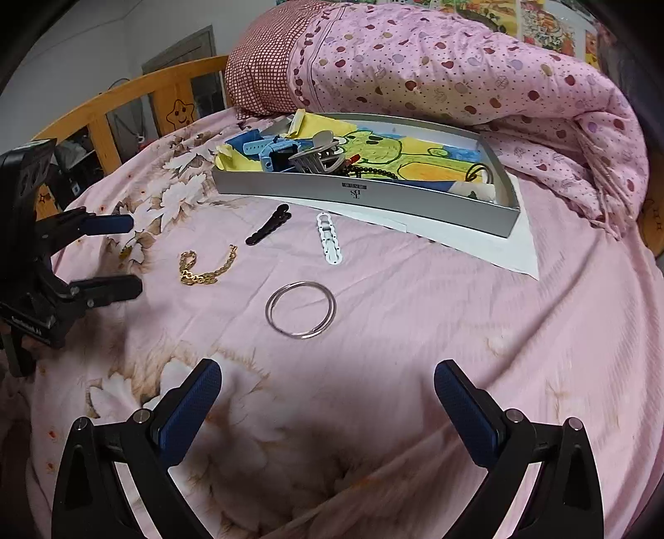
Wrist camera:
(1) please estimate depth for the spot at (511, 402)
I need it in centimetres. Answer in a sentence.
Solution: The spot at (511, 402) appears at a camera distance of 10.8 centimetres.
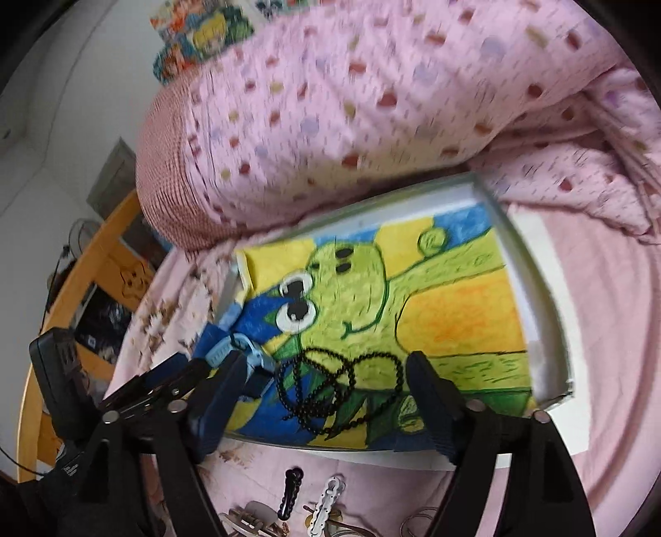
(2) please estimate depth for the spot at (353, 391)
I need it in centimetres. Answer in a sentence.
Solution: The spot at (353, 391) appears at a camera distance of 20.8 centimetres.
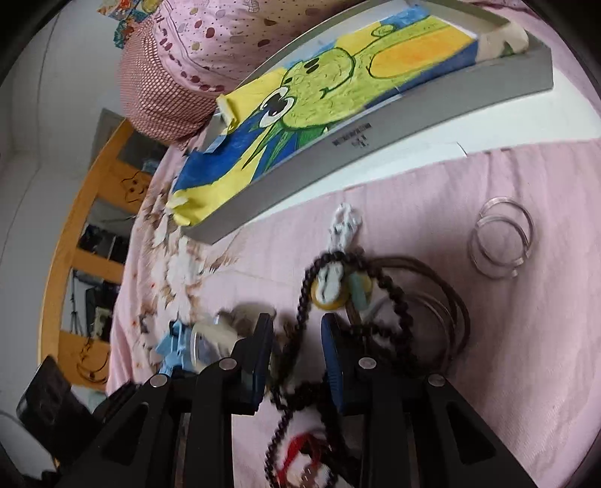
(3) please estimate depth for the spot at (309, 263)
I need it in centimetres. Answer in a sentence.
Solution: The spot at (309, 263) appears at a camera distance of 13.6 centimetres.
